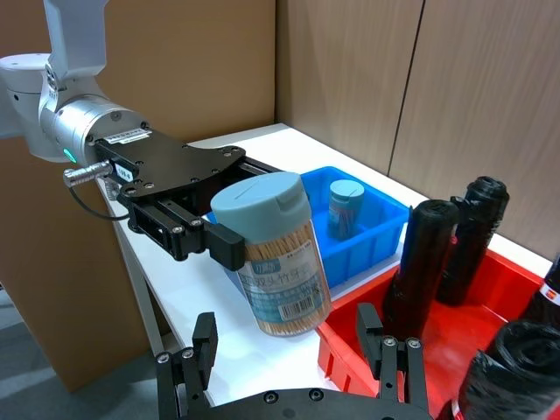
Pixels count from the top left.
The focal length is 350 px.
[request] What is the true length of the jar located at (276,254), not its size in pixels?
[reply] 3.4 inches
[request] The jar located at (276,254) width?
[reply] 1.6 inches
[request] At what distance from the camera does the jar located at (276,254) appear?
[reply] 6.5 inches
